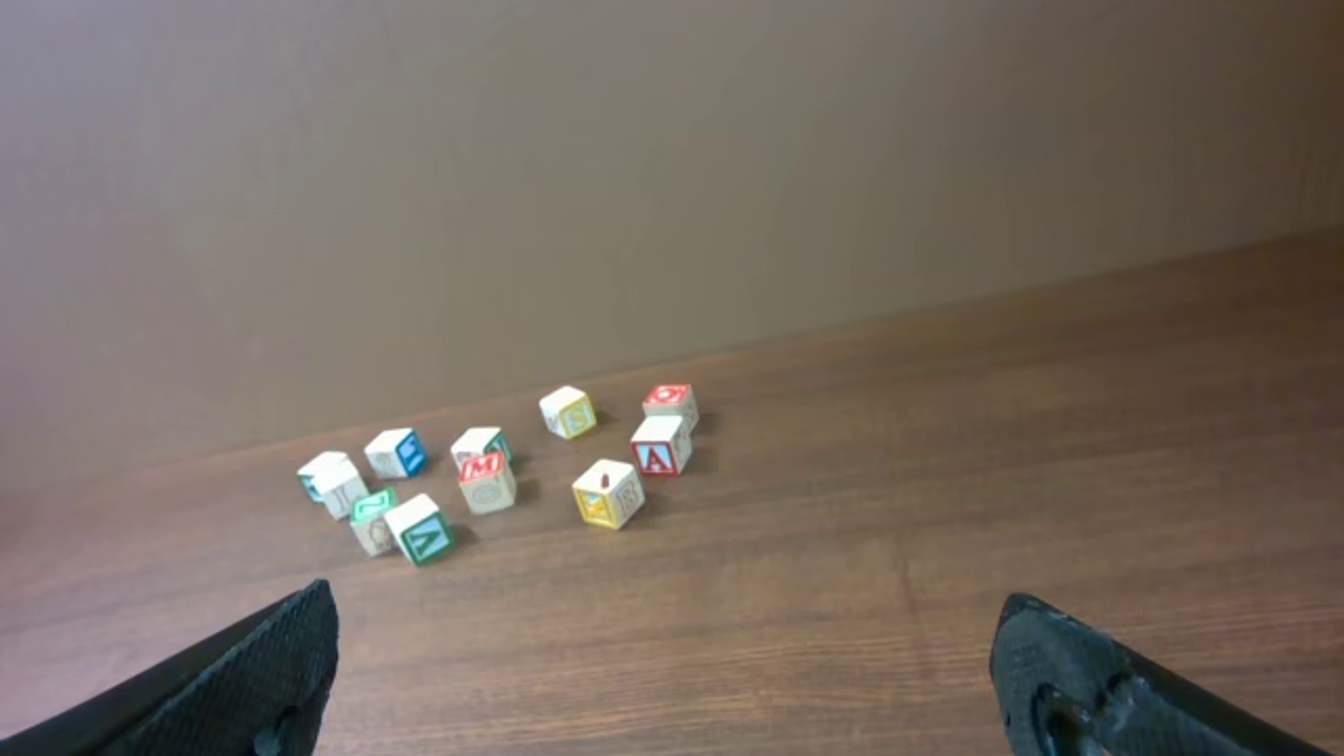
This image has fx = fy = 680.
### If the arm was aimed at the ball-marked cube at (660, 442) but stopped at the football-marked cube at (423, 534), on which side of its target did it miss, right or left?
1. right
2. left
2.

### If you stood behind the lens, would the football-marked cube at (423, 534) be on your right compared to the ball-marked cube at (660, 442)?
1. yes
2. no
2.

